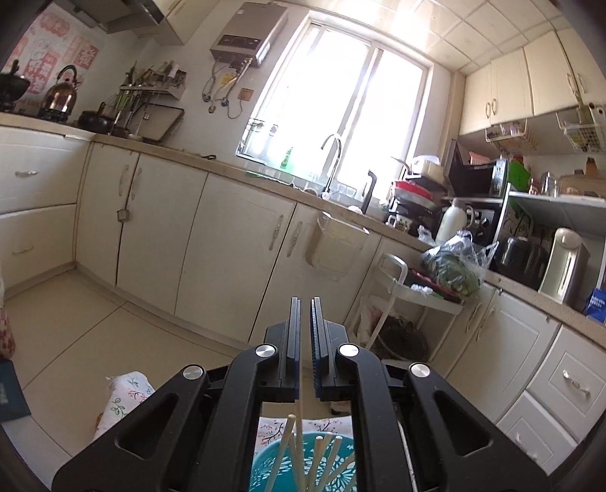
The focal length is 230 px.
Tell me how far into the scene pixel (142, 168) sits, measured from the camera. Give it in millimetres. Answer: ~798mm
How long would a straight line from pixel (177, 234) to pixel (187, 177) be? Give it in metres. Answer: ~0.239m
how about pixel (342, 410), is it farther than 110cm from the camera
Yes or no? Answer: No
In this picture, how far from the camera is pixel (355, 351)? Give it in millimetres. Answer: ~76mm
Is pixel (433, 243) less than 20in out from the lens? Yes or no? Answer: No
